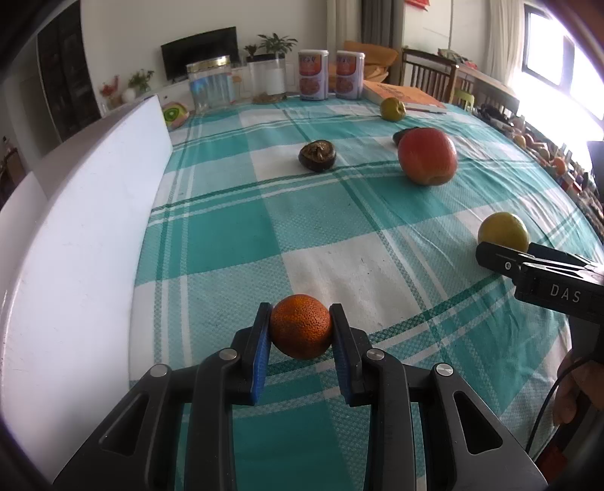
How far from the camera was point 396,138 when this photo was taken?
0.276 meters

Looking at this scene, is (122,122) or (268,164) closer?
(122,122)

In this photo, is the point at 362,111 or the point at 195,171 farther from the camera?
the point at 362,111

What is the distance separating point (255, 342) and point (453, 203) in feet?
0.787

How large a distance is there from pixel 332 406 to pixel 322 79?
526mm

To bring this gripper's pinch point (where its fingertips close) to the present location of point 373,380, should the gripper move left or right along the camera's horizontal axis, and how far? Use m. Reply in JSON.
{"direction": "right", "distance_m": 0.026}

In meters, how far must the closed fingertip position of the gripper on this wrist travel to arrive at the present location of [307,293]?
0.020

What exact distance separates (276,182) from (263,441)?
0.216 meters

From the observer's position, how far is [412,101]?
41.2 centimetres

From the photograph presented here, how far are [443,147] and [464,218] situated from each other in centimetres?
7.5

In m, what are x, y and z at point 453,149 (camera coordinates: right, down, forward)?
(0.160, -0.104, 0.186)

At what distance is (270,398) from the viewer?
0.109 metres

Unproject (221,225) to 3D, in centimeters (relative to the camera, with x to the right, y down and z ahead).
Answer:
(-6.7, -2.1, 19.2)

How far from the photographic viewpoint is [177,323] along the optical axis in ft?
0.445

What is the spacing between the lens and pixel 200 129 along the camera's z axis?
1.149ft

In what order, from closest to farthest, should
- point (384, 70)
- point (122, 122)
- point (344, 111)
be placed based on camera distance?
1. point (122, 122)
2. point (344, 111)
3. point (384, 70)

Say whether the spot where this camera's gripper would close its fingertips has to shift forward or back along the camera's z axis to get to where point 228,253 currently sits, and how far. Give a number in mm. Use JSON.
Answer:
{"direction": "forward", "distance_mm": 42}

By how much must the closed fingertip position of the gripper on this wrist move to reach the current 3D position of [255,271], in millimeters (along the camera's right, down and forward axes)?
(-31, -19, 31)

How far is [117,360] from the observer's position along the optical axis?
4.11 inches

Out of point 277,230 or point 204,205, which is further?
point 204,205

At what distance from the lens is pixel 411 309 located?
13.7 cm

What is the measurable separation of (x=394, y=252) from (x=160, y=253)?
191 millimetres

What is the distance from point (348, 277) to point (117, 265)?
0.173 meters

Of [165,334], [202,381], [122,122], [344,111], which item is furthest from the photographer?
[344,111]

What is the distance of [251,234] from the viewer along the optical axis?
0.184 metres

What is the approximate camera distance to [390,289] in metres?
0.148

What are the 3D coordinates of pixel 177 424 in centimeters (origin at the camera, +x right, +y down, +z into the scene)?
(-4.0, 5.7, 5.3)
